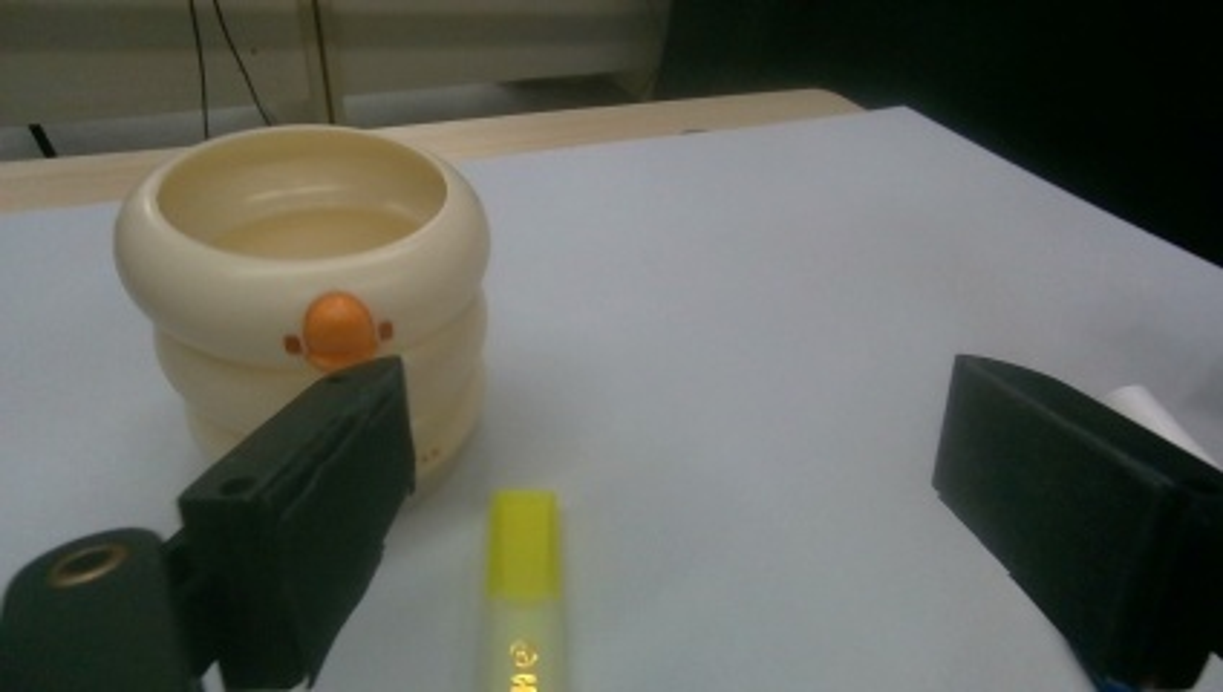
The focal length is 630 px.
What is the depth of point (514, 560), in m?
0.199
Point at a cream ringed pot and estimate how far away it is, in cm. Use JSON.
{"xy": [310, 272], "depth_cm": 15.6}
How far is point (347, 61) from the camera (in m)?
1.371
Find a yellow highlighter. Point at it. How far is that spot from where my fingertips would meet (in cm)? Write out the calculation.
Where the fingertips would meet: at (665, 387), depth ≈ 11.4 cm
Yellow highlighter: at (523, 592), depth ≈ 19.3 cm
Forward = object depth − fingertip depth = 19.3 − 11.4 = 7.9 cm
Right of the fingertips ≈ -3.7 cm
Down from the fingertips ≈ 6.9 cm
Distance = √(forward² + right² + down²) = √(7.9² + (-3.7)² + 6.9²) = 11.1 cm
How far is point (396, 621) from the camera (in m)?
0.193
